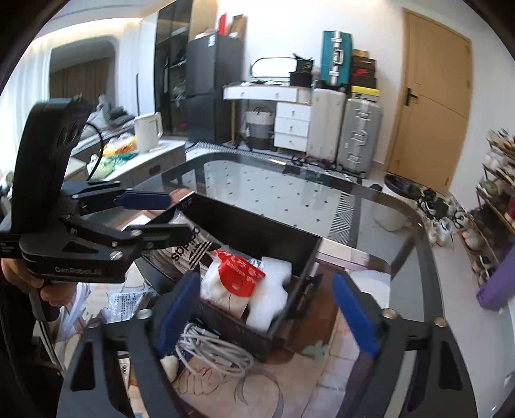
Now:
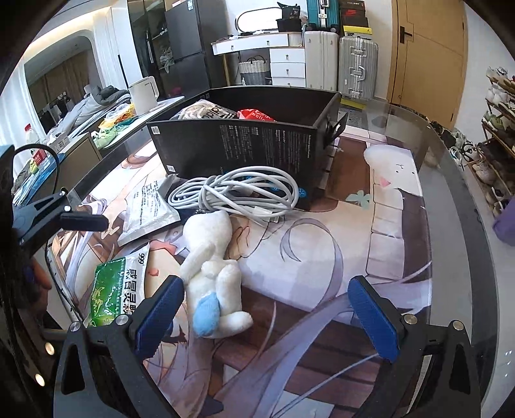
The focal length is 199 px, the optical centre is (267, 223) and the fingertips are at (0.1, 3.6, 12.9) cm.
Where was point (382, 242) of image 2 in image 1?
[323, 395]
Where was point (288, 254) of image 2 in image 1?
[239, 398]
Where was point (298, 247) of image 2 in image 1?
[248, 394]
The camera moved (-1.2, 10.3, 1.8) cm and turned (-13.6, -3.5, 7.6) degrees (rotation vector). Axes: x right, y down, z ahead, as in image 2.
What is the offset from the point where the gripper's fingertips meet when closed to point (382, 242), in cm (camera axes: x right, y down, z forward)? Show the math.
Match in image 1: (323, 395)
Lens distortion: too large to triangulate
Depth ~ 13.9 cm
Right of the camera ~ 9.2 cm
Down from the camera ~ 1.6 cm
From the fingertips = (right, down, depth) - fingertips = (9.2, 1.6, 13.9) - (0.1, 3.6, 12.9) = (9.1, -2.0, 1.0) cm
Between the fingers? no
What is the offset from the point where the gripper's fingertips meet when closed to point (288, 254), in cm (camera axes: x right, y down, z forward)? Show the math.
Match in image 1: (239, 398)
Lens distortion: too large to triangulate
Depth ~ 14.0 cm
Right of the camera = (x - centre x) * depth / focal length = (288 - 267) * 14.0 / 199 = 1.5 cm
Down from the camera = (y - centre y) * depth / focal length = (254 - 223) * 14.0 / 199 = 2.2 cm
From the fingertips = (right, down, depth) - fingertips = (1.5, 2.2, 14.0) - (0.1, 3.6, 12.9) = (1.4, -1.4, 1.1) cm
Between the fingers? maybe
